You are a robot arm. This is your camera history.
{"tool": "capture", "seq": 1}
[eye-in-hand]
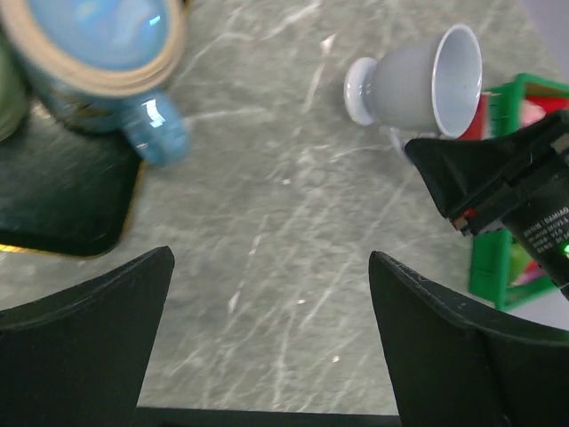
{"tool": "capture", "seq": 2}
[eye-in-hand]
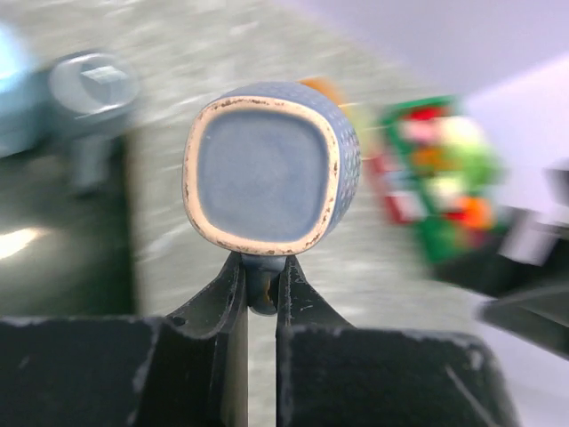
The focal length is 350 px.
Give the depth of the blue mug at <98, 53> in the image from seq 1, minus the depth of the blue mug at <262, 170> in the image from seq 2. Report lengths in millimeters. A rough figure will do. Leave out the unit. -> 77
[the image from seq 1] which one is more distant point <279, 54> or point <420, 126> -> point <279, 54>
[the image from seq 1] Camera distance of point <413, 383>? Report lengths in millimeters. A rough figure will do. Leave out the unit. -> 98
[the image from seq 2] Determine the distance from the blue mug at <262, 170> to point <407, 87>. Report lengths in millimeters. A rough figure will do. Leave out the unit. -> 799
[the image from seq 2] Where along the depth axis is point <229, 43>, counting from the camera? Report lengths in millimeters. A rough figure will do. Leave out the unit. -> 515
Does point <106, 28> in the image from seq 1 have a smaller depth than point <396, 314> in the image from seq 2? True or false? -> True
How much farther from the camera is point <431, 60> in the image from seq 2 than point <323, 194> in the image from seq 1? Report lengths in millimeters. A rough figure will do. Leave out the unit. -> 365
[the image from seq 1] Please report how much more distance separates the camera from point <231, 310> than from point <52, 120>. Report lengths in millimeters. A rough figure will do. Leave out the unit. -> 103
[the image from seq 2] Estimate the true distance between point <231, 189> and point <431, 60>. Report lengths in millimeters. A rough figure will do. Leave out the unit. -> 835
